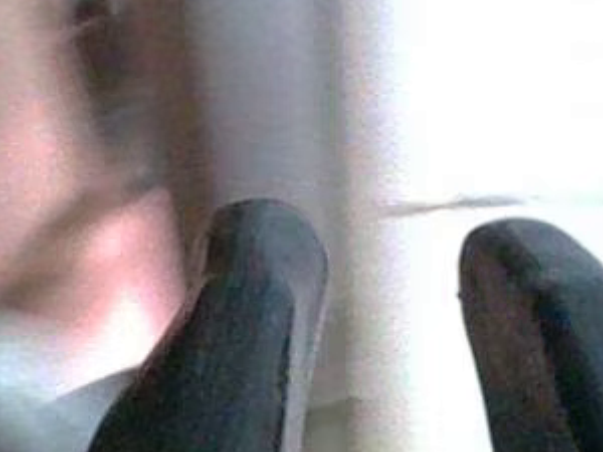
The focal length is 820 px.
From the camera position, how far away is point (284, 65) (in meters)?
0.244

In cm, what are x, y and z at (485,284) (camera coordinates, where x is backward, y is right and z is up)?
(-9.5, 2.1, -0.7)

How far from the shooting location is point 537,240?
87 mm

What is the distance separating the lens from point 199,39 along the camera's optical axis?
239 millimetres

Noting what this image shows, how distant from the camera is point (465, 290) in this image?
0.350ft

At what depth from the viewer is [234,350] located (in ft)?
0.225

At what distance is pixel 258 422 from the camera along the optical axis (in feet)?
0.209

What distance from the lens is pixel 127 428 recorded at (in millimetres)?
65

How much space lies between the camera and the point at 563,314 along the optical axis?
2.88 inches

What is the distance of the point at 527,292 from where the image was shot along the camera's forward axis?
3.08 inches
